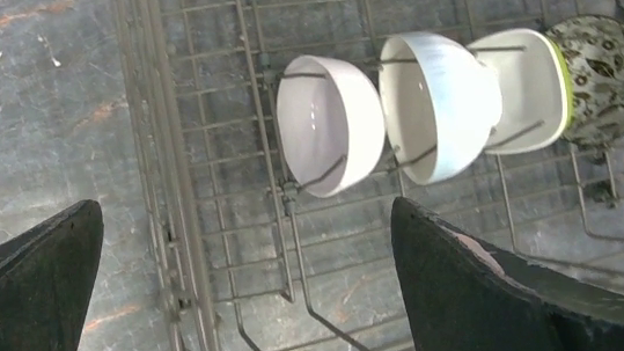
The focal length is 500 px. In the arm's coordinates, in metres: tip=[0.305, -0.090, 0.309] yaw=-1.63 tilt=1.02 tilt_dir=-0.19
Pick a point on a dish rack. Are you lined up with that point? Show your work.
Dish rack: at (281, 302)
Where the gripper would land, going straight down: (172, 209)
Gap right in the picture ≈ 0.100 m
Gap up in the picture ≈ -0.085 m
Picture right, in the arm's axes = (cos(yaw), sin(yaw)) = (cos(-1.63), sin(-1.63)) = (-0.059, -0.998)
Picture up, in the arm's axes = (-sin(yaw), cos(yaw)) = (0.998, -0.059)
Move = gap right × picture right + gap up × picture up = 0.100 × (-0.059, -0.998) + (-0.085) × (0.998, -0.059) = (-0.091, -0.095) m
Goal = tip + move = (0.305, -0.090) + (-0.091, -0.095) = (0.214, -0.185) m
Distance to move = √((-0.091)² + (-0.095)²) = 0.132 m
Lined up (within 0.02 m)? 0.132 ≥ 0.02, so no
